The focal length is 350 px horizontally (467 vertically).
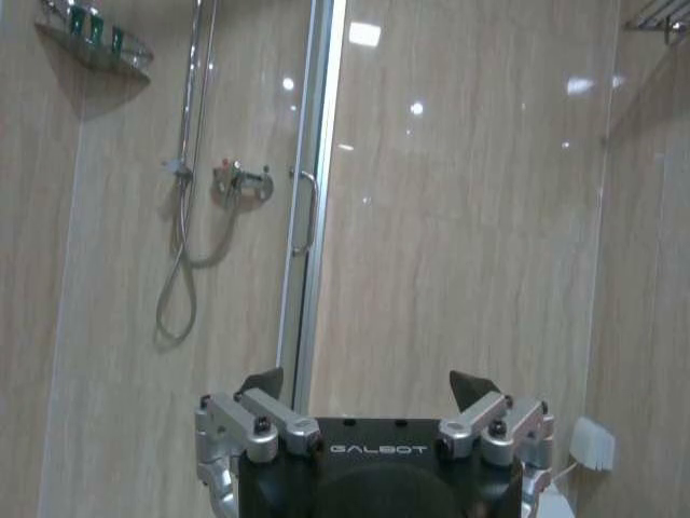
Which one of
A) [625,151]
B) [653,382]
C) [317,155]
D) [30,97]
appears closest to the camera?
[317,155]

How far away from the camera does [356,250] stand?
4.207 feet

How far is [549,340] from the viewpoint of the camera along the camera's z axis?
1344mm

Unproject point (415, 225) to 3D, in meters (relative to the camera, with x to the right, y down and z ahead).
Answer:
(0.243, -0.105, 1.306)

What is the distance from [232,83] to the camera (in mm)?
1249

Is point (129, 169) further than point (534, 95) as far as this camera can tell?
No

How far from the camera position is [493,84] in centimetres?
133.9

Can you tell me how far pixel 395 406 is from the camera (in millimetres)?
1284

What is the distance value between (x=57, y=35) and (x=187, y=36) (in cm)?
36.3

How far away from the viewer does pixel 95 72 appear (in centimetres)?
119.4

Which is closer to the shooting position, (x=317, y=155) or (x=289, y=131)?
(x=317, y=155)

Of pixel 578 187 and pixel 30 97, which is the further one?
pixel 578 187

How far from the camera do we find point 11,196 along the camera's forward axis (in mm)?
959

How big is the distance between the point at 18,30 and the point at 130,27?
1.071ft

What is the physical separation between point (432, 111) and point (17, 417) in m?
1.539

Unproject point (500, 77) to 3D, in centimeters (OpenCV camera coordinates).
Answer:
(57.8, -53.3, 134.2)

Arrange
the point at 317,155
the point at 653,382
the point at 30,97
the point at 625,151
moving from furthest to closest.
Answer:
the point at 625,151 > the point at 653,382 > the point at 30,97 > the point at 317,155

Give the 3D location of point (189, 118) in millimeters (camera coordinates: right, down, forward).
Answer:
(-565, -379, 1225)

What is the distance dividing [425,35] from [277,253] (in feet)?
2.695

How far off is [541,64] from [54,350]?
6.281 ft

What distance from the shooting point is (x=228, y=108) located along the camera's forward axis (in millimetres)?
1245

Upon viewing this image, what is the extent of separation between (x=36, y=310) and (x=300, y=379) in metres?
0.883

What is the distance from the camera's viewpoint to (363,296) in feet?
4.205
